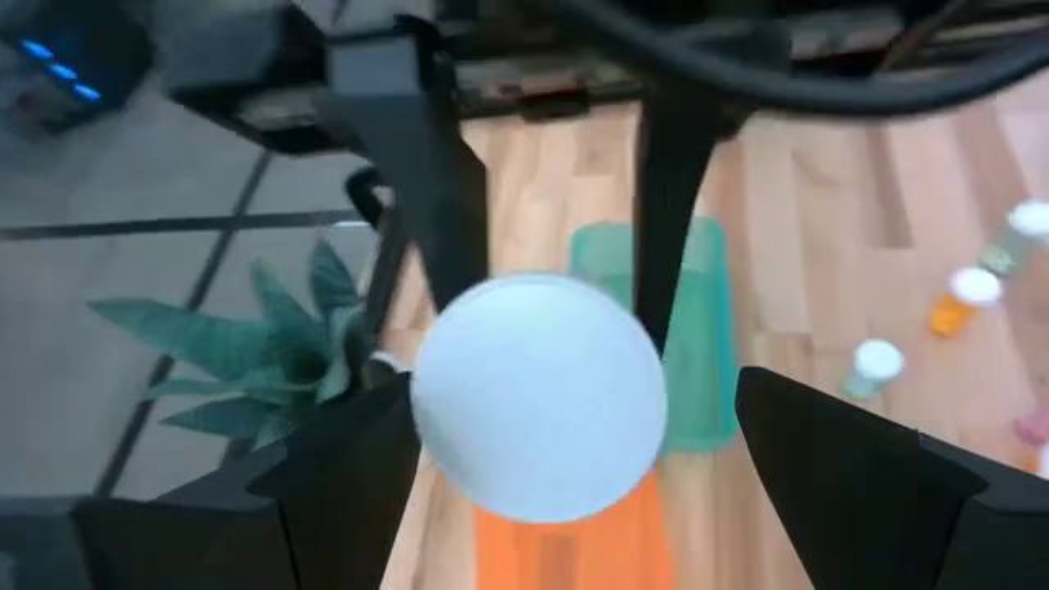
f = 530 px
Question: For my lab report, what is the width of the wide white cap at <536, 377>? (Unit: cm)
Answer: The breadth of the wide white cap at <536, 377> is about 4.4 centimetres.

Question: Depth reading at the wide white cap at <536, 377>? (Unit: cm)
Answer: In this image, the depth of the wide white cap at <536, 377> is roughly 8.9 centimetres.

Question: What's the straight distance from the bottle at <974, 294> over to the wide white cap at <536, 377>? (Unit: cm)
Answer: Between the bottle at <974, 294> and the wide white cap at <536, 377>, the distance is 40.8 centimetres.

Question: Looking at this photo, what's the depth of the bottle at <974, 294>? (Unit: cm)
Answer: Measured from the camera, the bottle at <974, 294> is 36.1 centimetres away.

